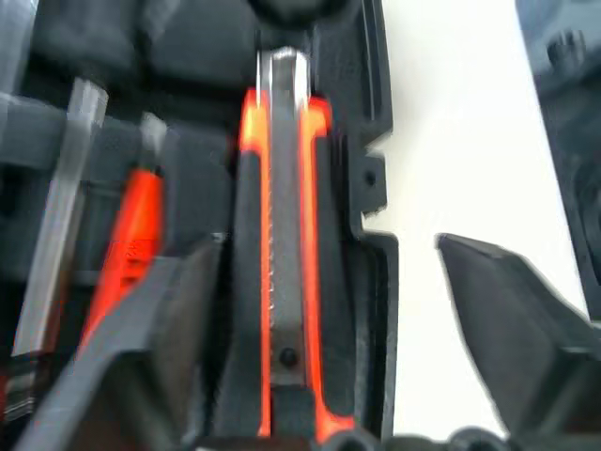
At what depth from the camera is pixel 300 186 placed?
0.114 meters

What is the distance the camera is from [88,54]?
10.7cm

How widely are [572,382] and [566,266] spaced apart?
135 millimetres

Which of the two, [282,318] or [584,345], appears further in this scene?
[282,318]

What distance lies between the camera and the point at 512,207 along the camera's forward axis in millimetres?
169

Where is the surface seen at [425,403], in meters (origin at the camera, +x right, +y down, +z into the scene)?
(0.047, 0.066, 0.138)

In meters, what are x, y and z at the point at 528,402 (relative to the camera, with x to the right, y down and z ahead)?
(0.042, 0.032, 0.067)

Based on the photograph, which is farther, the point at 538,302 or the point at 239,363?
the point at 239,363

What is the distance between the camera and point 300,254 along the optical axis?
4.27 inches

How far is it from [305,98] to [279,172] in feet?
0.092

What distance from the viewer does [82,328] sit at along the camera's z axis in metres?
0.099

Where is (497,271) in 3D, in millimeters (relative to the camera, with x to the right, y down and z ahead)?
(41, 9, 77)

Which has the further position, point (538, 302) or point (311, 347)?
point (311, 347)

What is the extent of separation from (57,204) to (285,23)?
98 millimetres

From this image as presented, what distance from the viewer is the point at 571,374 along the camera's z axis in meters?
0.061

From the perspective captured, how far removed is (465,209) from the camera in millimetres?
161

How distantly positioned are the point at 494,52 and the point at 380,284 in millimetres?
148

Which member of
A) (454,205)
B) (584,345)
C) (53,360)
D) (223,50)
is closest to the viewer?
(584,345)

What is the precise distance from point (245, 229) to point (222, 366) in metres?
0.039

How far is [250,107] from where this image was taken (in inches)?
4.65

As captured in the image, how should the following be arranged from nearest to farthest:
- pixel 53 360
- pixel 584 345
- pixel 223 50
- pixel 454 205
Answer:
pixel 584 345 → pixel 53 360 → pixel 223 50 → pixel 454 205

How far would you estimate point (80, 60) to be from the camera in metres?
0.108

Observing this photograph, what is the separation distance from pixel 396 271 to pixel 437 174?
0.212ft
